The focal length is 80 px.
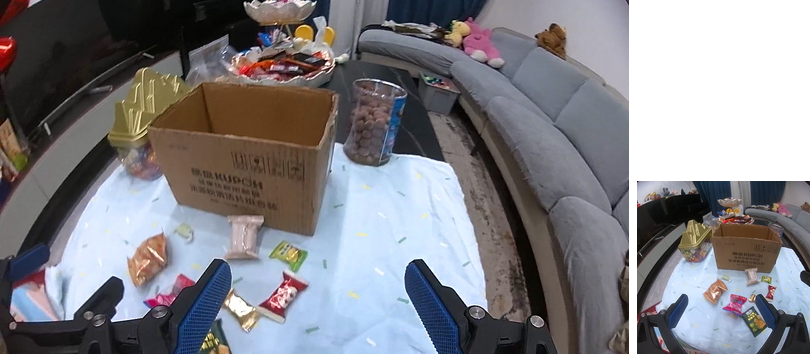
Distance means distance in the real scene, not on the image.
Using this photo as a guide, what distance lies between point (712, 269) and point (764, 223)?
885 mm

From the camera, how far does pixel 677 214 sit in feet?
4.217

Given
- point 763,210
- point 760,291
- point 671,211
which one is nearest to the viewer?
point 760,291

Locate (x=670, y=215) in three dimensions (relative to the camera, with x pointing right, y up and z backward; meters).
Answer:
(-1.129, 1.151, -1.215)

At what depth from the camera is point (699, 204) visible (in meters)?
1.552

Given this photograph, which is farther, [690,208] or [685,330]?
[690,208]

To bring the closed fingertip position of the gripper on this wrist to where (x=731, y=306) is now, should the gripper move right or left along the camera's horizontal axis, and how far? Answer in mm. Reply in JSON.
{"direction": "right", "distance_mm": 26}

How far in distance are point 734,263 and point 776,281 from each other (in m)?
0.190

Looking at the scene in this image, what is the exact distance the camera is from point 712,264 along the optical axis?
379 millimetres

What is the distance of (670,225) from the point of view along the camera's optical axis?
4.195 ft

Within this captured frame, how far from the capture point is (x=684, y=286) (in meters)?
0.308

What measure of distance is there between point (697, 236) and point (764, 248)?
0.932 ft

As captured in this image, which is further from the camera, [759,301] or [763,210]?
[763,210]

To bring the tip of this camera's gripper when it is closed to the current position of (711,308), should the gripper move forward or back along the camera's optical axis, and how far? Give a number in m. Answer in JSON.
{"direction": "forward", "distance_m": 0.112}

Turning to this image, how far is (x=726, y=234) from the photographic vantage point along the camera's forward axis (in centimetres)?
37.1

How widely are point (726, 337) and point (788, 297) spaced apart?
0.839 ft

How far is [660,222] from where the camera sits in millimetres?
1033

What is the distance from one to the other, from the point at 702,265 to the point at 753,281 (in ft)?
0.780

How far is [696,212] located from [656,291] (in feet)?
5.981

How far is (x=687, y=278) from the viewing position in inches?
13.12

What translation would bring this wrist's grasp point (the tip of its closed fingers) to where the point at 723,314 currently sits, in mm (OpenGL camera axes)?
(5, -104, -95)

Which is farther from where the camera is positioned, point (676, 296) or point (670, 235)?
point (670, 235)

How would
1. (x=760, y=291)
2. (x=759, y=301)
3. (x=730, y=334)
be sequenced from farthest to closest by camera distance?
1. (x=760, y=291)
2. (x=730, y=334)
3. (x=759, y=301)

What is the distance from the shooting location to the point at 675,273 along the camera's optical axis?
0.360m

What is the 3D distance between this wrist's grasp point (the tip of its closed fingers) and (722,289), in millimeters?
126

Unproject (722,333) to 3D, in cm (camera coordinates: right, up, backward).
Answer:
(-0.3, -19.0, -18.1)

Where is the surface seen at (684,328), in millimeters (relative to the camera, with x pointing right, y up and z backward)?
(-127, -197, -191)
